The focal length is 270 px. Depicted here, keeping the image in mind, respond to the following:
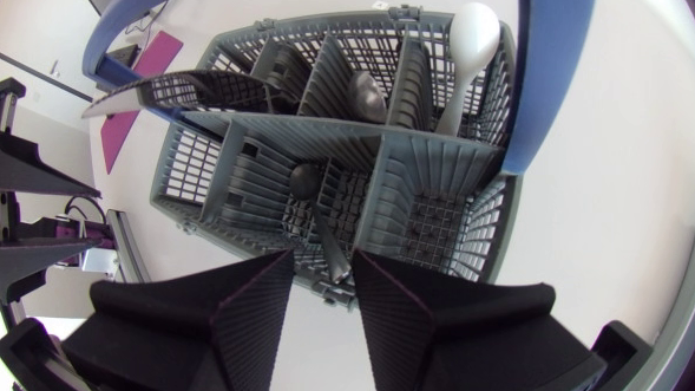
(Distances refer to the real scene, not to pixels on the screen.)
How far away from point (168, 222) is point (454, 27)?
0.39 metres

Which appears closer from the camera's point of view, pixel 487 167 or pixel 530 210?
pixel 487 167

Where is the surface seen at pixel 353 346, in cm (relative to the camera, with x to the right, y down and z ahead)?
(0.7, 13.4, 21.1)

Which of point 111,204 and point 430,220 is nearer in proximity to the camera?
point 430,220

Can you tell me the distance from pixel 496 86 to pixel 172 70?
1.778 feet

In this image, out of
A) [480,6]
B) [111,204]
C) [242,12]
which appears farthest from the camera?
[111,204]

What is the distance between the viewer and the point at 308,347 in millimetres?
223

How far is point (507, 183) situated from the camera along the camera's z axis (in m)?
0.10

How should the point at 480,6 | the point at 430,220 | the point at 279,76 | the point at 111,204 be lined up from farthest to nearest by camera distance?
the point at 111,204
the point at 430,220
the point at 279,76
the point at 480,6

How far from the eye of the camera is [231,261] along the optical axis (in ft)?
0.87

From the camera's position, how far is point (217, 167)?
0.16 meters

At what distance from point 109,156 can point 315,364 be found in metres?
0.64

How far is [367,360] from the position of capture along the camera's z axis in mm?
204

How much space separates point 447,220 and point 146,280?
0.41m

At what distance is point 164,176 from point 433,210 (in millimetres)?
213

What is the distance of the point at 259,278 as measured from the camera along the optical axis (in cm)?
6.5

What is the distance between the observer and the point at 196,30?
1.353ft

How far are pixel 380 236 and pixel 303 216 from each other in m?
0.10

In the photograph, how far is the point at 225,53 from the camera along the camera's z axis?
0.18 m

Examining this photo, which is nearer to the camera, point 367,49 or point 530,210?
point 367,49

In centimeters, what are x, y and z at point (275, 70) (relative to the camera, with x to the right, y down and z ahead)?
(-5.1, -9.1, 17.5)

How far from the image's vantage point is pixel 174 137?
0.582ft

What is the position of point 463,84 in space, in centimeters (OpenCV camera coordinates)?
(6.3, -5.8, 12.6)
